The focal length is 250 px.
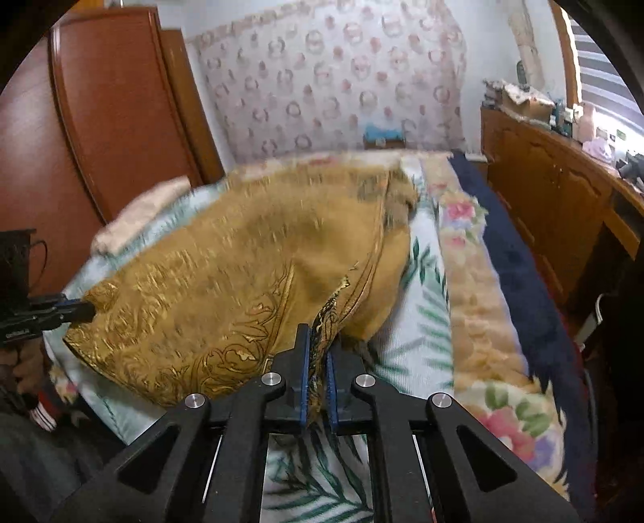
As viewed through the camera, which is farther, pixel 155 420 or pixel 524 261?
pixel 524 261

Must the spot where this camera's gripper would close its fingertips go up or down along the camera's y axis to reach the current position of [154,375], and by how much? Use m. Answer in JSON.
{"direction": "down", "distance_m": 0.034}

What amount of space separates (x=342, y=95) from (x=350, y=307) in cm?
209.9

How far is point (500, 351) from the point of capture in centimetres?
33.9

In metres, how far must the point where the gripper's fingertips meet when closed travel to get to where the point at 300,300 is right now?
0.03

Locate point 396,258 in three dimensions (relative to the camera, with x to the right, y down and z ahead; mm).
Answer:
(56, -6, 163)

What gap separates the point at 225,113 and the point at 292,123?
676 millimetres

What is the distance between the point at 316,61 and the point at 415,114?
0.91 meters

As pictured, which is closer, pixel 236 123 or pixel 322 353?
pixel 322 353

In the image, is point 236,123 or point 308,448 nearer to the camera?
point 308,448

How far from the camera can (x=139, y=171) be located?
0.94 meters

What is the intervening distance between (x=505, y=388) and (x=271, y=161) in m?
1.62

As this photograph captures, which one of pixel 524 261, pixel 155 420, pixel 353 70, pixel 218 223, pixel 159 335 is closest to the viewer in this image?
pixel 155 420

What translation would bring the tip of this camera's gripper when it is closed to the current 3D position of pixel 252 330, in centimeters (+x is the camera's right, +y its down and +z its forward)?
(-3.7, 0.0, 0.7)

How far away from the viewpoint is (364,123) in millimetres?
1778

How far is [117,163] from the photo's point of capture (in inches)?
31.76

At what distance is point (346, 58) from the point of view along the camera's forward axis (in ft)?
4.70

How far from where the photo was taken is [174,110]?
1.07 meters

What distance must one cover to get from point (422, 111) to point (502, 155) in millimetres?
719

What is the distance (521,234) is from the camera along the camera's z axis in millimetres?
1160

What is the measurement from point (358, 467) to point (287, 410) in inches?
2.92

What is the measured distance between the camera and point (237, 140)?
2093 mm

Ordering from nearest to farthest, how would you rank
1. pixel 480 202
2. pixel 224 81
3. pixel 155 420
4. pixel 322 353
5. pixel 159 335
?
pixel 322 353 < pixel 155 420 < pixel 159 335 < pixel 480 202 < pixel 224 81

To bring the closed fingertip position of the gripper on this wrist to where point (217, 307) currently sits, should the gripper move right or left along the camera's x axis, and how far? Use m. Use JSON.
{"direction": "left", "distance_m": 0.077}

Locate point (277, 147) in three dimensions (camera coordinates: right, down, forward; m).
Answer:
(-0.338, -1.094, 2.082)

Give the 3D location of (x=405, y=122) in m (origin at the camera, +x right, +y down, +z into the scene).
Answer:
(0.734, -1.169, 1.675)

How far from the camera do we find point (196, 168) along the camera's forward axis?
4.428 feet
